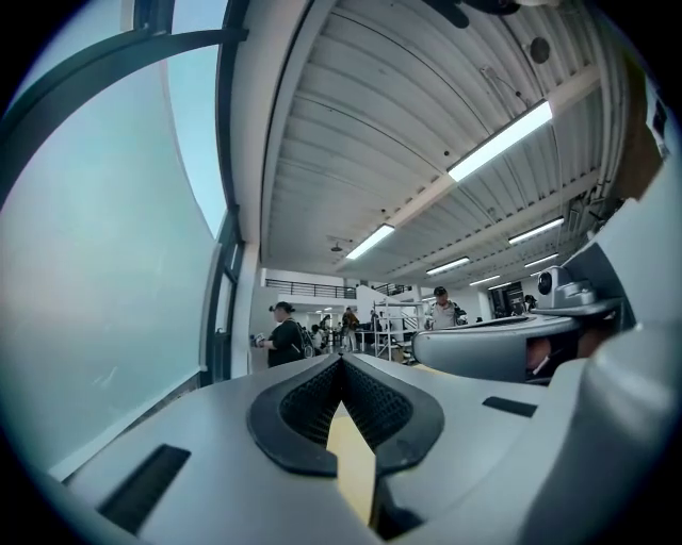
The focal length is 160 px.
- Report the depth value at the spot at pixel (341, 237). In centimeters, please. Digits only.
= 307.0
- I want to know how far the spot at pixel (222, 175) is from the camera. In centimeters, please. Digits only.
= 116.7
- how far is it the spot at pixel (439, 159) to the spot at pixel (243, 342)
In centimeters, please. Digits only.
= 344.3
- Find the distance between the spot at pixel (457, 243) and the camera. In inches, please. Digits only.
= 124.2
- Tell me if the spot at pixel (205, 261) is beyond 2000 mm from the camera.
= No.
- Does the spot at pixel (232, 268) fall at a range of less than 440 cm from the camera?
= Yes.
